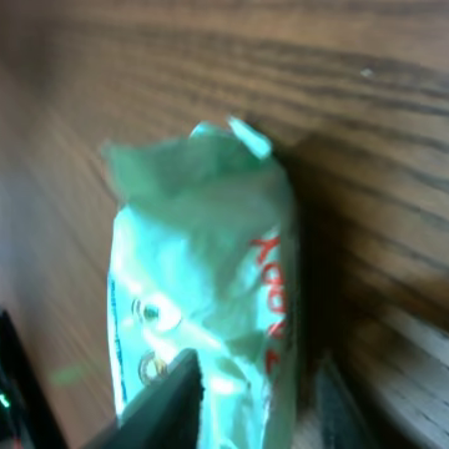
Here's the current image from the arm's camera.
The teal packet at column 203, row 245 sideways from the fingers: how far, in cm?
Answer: left 1.4 centimeters
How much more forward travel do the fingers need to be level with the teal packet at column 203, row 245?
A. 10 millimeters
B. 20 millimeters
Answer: B
